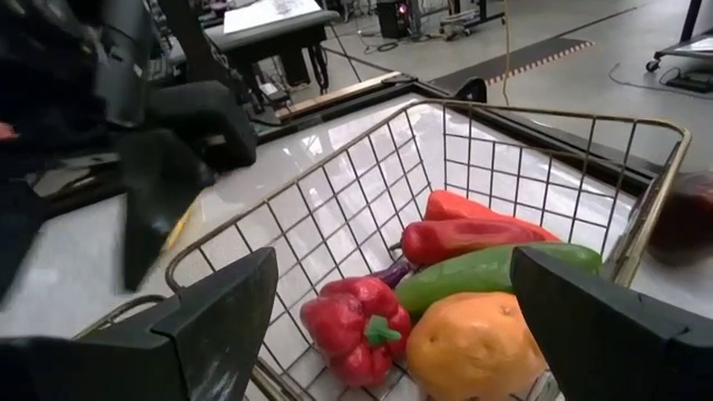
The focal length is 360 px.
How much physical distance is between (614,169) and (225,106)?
0.390m

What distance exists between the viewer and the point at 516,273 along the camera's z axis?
0.341ft

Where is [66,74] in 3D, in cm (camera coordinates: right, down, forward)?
(-14.9, -6.5, 18.1)

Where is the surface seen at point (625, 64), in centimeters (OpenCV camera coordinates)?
(198.8, -103.8, 267.9)

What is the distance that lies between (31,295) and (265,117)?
1.499 feet

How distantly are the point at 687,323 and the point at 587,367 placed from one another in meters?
0.021

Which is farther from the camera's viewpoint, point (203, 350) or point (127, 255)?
point (127, 255)

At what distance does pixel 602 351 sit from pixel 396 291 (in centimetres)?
23.5

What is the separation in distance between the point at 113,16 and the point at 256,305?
214 millimetres

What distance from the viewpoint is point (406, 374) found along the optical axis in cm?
26.2

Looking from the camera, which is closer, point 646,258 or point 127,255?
point 127,255

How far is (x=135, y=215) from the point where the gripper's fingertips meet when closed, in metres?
0.137

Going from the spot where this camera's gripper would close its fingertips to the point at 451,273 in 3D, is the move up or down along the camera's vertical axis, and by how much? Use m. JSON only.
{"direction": "down", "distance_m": 0.038}

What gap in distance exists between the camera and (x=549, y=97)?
8.254ft

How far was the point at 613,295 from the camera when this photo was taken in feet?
0.238

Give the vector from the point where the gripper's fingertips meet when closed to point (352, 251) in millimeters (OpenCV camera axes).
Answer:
(-19, 34, 278)

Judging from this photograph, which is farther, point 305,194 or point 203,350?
point 305,194

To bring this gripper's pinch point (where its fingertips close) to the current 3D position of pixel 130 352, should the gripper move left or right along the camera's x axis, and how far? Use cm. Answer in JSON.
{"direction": "left", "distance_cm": 4.2}

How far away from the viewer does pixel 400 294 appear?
0.296m

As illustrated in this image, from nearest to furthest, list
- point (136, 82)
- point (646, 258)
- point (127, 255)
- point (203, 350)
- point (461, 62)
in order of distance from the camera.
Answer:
point (203, 350) < point (127, 255) < point (136, 82) < point (646, 258) < point (461, 62)

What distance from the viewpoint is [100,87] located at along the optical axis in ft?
0.615

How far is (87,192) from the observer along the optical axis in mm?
631

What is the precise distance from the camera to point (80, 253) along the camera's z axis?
1.631ft

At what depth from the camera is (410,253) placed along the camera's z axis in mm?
346

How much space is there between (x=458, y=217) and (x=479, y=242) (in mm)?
43

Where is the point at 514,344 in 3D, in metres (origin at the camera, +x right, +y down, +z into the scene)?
(0.093, 0.086, 0.217)

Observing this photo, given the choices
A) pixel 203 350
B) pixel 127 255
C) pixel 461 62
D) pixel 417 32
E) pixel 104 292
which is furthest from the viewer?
pixel 417 32
